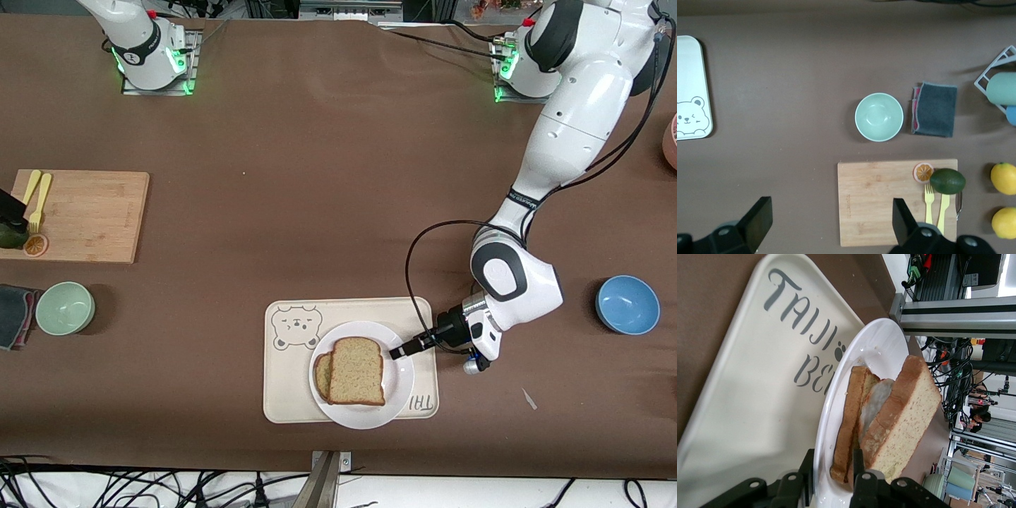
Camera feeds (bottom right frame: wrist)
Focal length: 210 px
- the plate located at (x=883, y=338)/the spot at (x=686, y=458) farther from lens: The plate located at (x=883, y=338)
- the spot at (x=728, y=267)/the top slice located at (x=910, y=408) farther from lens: The top slice located at (x=910, y=408)
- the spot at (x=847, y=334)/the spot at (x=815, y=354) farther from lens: The spot at (x=847, y=334)
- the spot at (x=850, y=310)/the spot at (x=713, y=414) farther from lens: The spot at (x=850, y=310)
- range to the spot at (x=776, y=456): 6.3 inches
